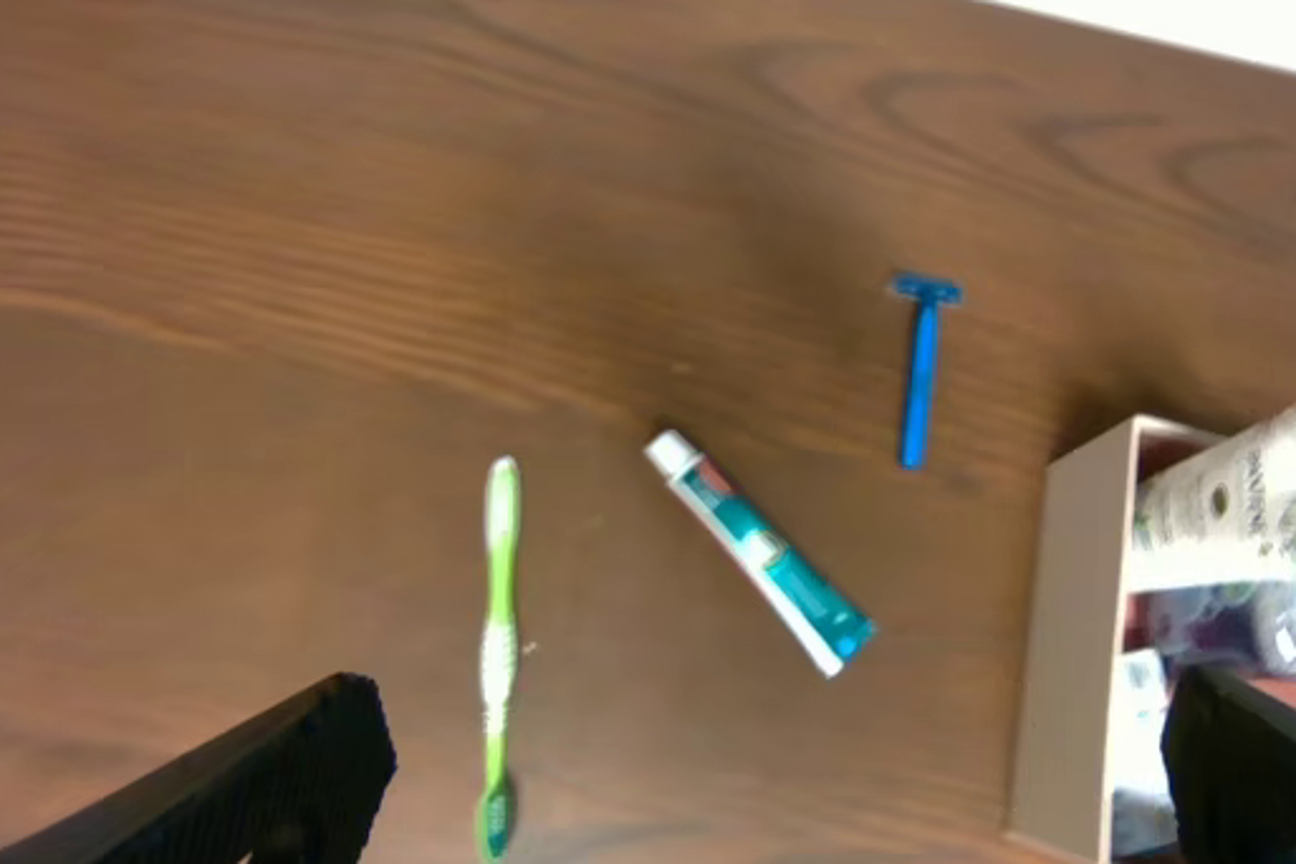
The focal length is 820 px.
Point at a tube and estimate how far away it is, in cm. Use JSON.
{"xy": [832, 630], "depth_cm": 40.0}
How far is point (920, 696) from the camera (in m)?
0.408
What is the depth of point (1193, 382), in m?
0.482
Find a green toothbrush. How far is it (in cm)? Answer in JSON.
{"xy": [493, 812], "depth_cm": 36.5}
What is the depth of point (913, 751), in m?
0.399
